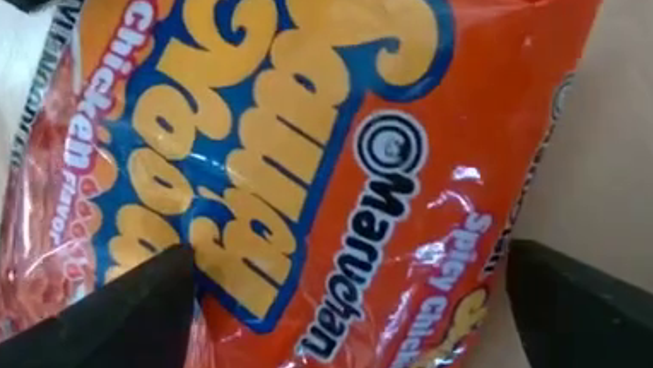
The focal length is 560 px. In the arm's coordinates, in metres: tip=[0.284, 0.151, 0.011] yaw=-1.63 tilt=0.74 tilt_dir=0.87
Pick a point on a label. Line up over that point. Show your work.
Label: at (303, 124)
Going straight down, the gripper lands at: (352, 265)
Gap right in the picture: about 0.004 m
Gap up in the picture: about 0.024 m
Picture right, in the arm's axes = (cos(yaw), sin(yaw)) = (cos(-1.63), sin(-1.63)) = (-0.059, -0.998)
Picture up, in the arm's axes = (-sin(yaw), cos(yaw)) = (0.998, -0.059)
Move = gap right * picture right + gap up * picture up = 0.004 * (-0.059, -0.998) + 0.024 * (0.998, -0.059) = (0.024, -0.005) m
Goal = tip + move = (0.284, 0.151) + (0.024, -0.005) = (0.308, 0.146) m
Distance to move = sqrt(0.024^2 + (-0.005)^2) = 0.025 m
Lined up before the move (within 0.02 m)? 0.025 >= 0.02, so no
